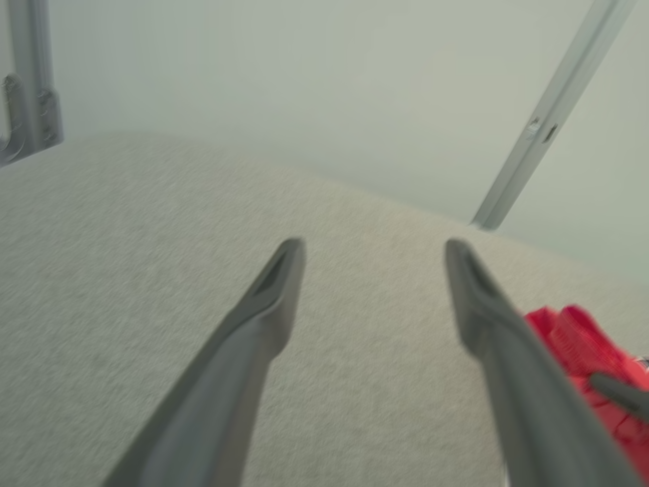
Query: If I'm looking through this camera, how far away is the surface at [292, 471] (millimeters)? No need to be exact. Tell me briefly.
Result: Roughly 187 mm.
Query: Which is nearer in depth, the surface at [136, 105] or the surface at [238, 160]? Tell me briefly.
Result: The surface at [238, 160] is the nearer one.
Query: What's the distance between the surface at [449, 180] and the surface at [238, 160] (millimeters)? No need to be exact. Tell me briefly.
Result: That's roughly 480 mm.
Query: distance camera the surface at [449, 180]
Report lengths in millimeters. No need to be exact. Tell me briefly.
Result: I'd say 746 mm.
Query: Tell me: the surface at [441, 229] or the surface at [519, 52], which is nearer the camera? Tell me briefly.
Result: the surface at [441, 229]
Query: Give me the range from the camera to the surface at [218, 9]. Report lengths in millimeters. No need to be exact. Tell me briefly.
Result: Its depth is about 642 mm.
